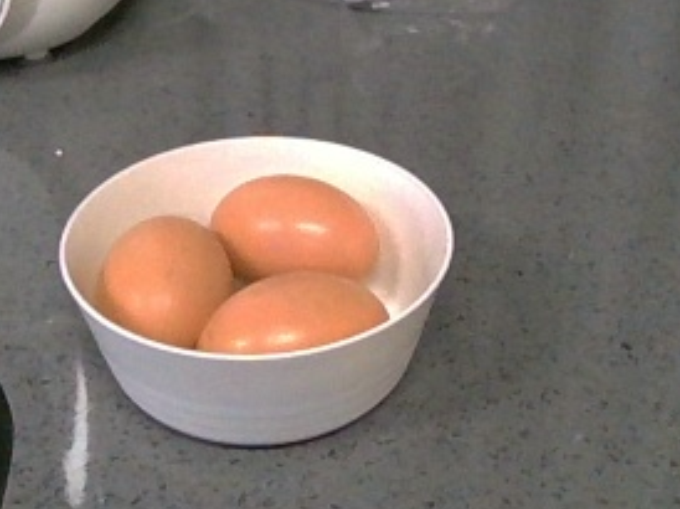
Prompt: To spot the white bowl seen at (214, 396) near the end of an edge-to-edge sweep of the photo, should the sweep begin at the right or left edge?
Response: Right

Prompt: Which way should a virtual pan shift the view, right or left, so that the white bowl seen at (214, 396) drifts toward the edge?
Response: Right

